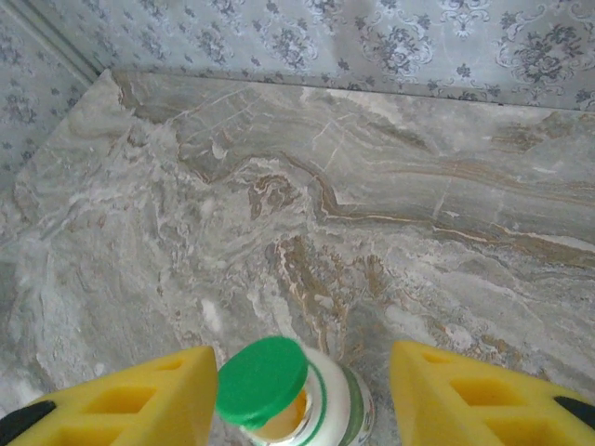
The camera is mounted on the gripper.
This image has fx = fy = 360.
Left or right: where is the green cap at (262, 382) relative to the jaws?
Left.
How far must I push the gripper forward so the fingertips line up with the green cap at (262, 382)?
Roughly 1.1 in.
